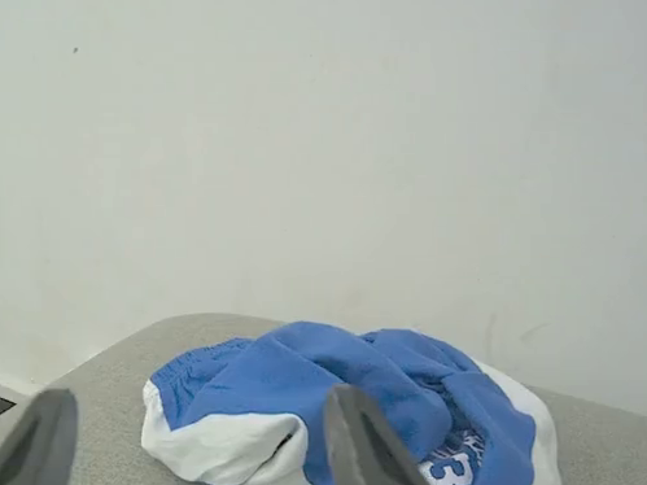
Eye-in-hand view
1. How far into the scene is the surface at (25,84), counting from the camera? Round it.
The surface at (25,84) sits about 30 inches away.
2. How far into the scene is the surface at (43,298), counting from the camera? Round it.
The surface at (43,298) sits about 34 inches away.
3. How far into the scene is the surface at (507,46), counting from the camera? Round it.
The surface at (507,46) sits about 24 inches away.
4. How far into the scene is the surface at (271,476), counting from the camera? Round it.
The surface at (271,476) sits about 11 inches away.
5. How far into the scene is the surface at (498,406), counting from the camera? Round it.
The surface at (498,406) sits about 14 inches away.
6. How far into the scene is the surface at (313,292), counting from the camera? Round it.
The surface at (313,292) sits about 29 inches away.
